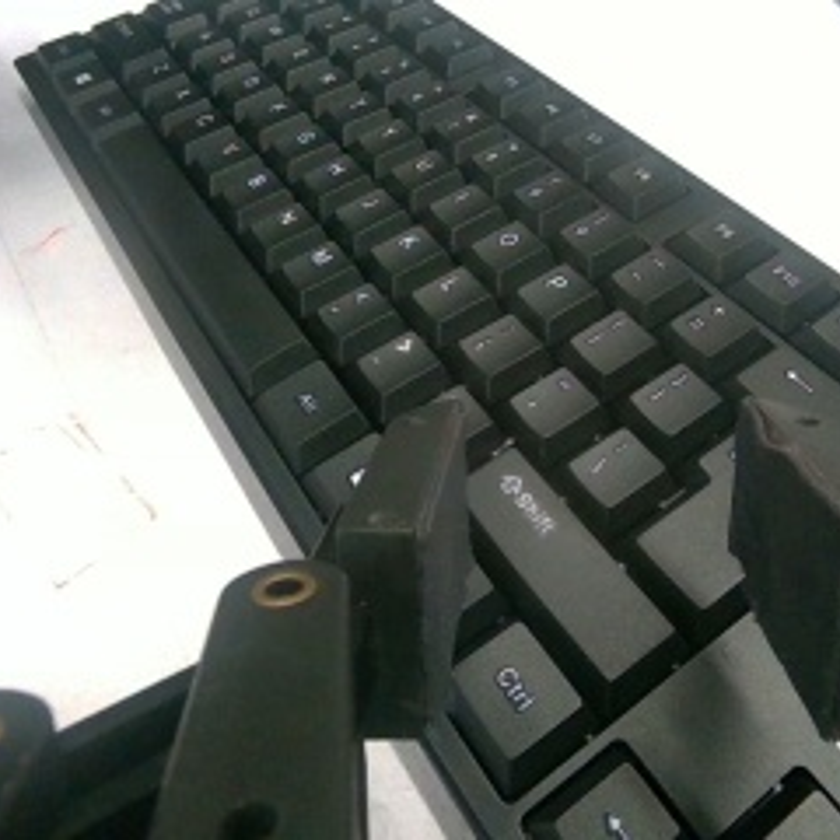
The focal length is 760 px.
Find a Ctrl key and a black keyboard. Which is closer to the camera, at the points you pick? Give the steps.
Ctrl key: at (516, 705), depth ≈ 11.7 cm
Black keyboard: at (407, 236), depth ≈ 18.0 cm
Comparison: 11.7 < 18.0
Answer: Ctrl key
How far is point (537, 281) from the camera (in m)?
0.169
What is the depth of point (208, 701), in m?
0.056
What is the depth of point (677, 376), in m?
0.150
